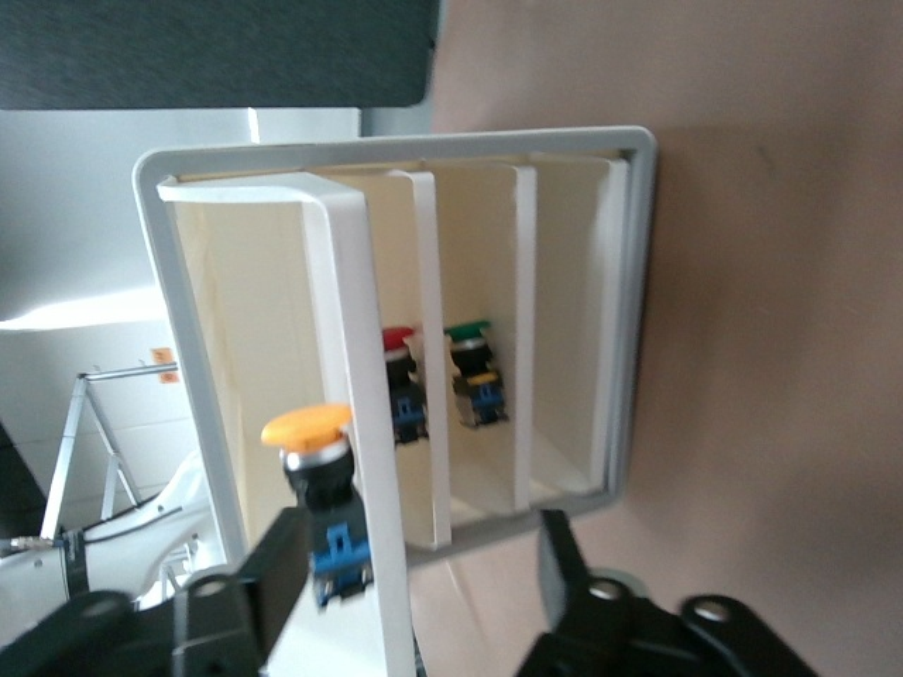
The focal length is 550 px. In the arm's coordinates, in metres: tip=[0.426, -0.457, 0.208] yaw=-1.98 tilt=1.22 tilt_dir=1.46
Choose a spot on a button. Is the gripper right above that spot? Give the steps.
Button: pixel (319, 480)
Spot straight below the gripper: (889, 415)
Offset right in the picture ≈ -0.102 m
Offset up in the picture ≈ -0.034 m
Picture right, in the arm's axes = (cos(yaw), sin(yaw)) = (cos(-1.98), sin(-1.98)) = (-0.398, -0.917)
Picture up, in the arm's axes = (-sin(yaw), cos(yaw)) = (0.917, -0.398)
Move = offset right × picture right + offset up × picture up = -0.102 × (-0.398, -0.917) + (-0.034) × (0.917, -0.398) = (0.009, 0.107) m
Target = tip + move = (0.426, -0.457) + (0.009, 0.107) = (0.435, -0.350) m
Length of the move = √(0.009² + 0.107²) = 0.107 m
Lined up (within 0.02 m)? 0.107 ≥ 0.02, so no
